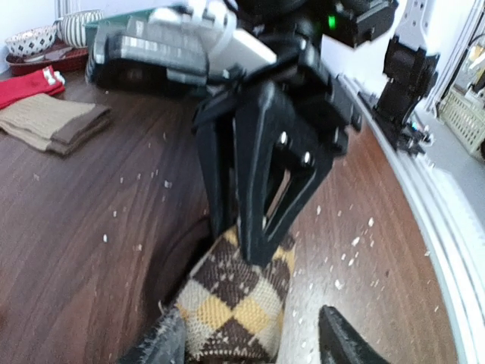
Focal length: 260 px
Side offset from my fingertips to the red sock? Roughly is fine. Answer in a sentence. Relative to the jaws, the side-to-side position of the red sock is 29cm left.
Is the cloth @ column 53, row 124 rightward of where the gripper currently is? No
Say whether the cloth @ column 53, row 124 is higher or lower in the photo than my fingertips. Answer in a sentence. In the photo, the cloth @ column 53, row 124 appears higher than the fingertips.
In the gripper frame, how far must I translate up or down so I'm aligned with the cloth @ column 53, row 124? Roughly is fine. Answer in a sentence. For the arm to point straight at the cloth @ column 53, row 124, its up/down shift in the end effector's frame is 6cm up.
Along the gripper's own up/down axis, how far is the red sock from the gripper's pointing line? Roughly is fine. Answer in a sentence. According to the wrist camera, the red sock sits relative to the claw's center line at 12cm up.
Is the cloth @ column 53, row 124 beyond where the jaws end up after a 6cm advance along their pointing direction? Yes
